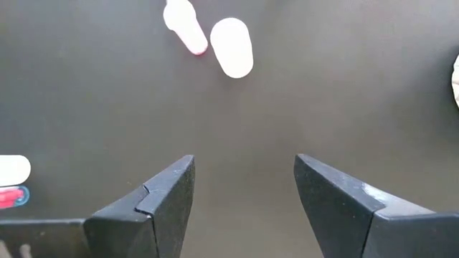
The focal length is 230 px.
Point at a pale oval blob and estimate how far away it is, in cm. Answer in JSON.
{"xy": [230, 36], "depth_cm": 18.8}
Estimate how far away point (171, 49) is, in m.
0.263
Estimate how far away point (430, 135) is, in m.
0.211
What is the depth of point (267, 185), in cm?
22.8
